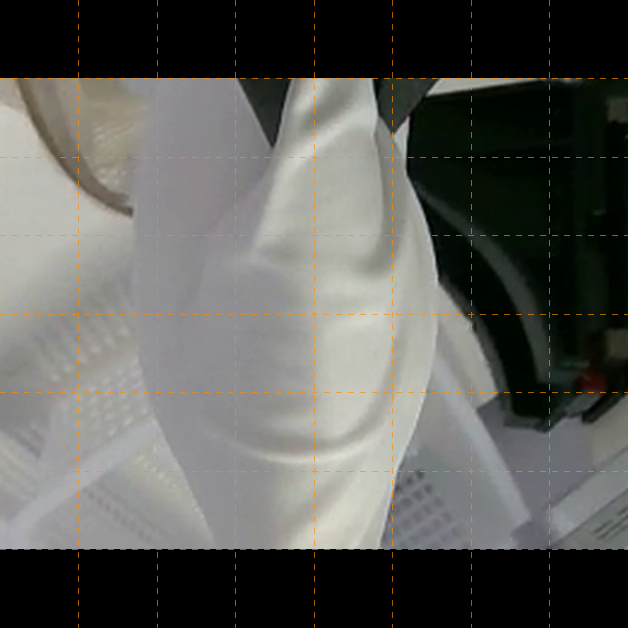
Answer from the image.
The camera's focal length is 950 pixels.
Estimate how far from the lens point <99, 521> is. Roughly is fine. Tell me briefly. The depth is 63cm.
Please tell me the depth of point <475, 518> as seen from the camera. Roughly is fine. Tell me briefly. It's about 76cm away.
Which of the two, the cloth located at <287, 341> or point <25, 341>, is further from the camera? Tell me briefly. The farther one is point <25, 341>.
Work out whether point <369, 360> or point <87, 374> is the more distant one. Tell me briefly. Probably point <87, 374>.
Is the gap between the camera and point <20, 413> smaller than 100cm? yes
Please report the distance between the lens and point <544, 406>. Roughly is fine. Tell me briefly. I'd estimate 33cm.
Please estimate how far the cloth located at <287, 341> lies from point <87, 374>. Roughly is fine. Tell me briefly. My estimate is 50cm.
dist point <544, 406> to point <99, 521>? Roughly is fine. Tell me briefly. About 39cm apart.
